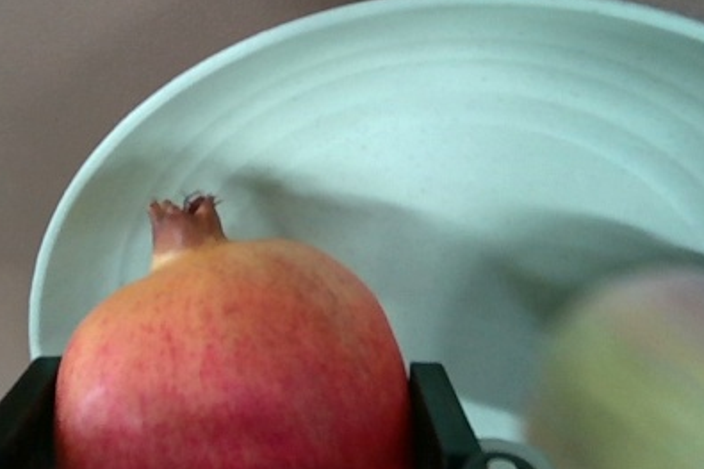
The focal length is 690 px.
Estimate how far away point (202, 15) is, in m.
0.167
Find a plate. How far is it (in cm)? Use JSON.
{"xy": [492, 150], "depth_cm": 16.6}
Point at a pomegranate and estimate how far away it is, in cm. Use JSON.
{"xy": [232, 391], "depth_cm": 11.7}
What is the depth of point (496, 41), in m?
0.151
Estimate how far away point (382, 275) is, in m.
0.187
